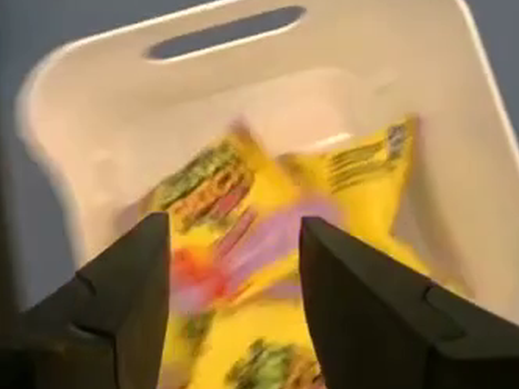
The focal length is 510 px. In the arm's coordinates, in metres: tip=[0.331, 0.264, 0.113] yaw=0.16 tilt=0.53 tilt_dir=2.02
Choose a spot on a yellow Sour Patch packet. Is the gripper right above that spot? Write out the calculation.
Yellow Sour Patch packet: pixel (355, 172)
Where the gripper would land: (256, 225)
Error right in the picture ≈ 0.037 m
Error up in the picture ≈ 0.019 m
Picture right, in the arm's axes = (cos(yaw), sin(yaw)) = (cos(0.16), sin(0.16)) = (0.987, 0.159)
Picture up, in the arm's axes = (-sin(yaw), cos(yaw)) = (-0.159, 0.987)
Move = error right × picture right + error up × picture up = 0.037 × (0.987, 0.159) + 0.019 × (-0.159, 0.987) = (0.033, 0.025) m
New position = tip + move = (0.331, 0.264) + (0.033, 0.025) = (0.364, 0.289) m
Length of the move = √(0.033² + 0.025²) = 0.041 m
Lined up (within 0.02 m)? 0.041 ≥ 0.02, so no
